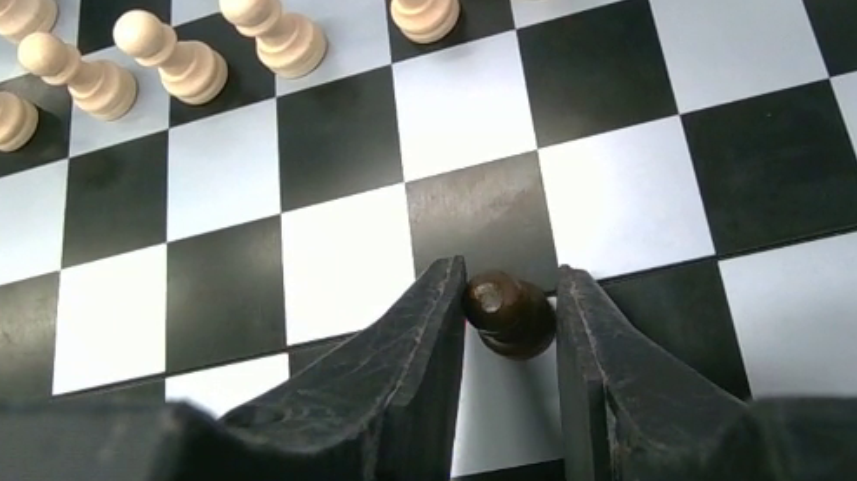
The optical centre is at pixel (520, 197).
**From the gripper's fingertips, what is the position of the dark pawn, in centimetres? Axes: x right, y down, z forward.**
(0.1, 0.4, -1.0)

